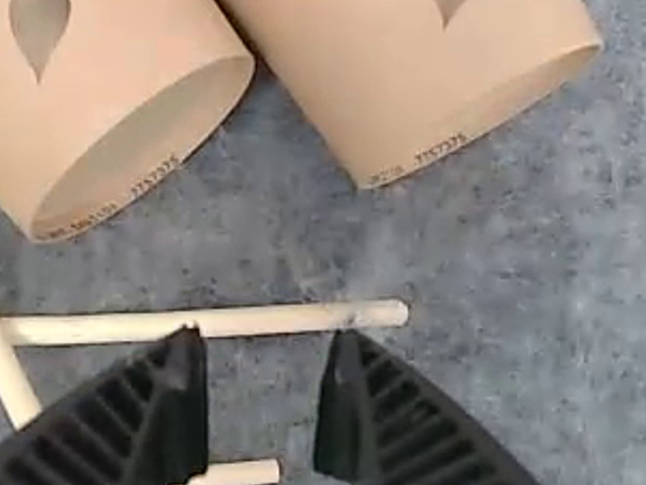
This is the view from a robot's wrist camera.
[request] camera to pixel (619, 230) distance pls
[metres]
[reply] Roughly 0.214 m.
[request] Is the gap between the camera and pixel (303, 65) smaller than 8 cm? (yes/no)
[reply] No
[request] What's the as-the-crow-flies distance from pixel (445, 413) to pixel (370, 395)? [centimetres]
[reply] Straight line: 1.0 cm.
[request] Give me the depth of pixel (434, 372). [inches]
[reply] Looks like 7.8 in.
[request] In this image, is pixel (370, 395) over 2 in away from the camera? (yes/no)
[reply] Yes
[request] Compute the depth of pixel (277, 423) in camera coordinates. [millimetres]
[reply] Looks like 193 mm.
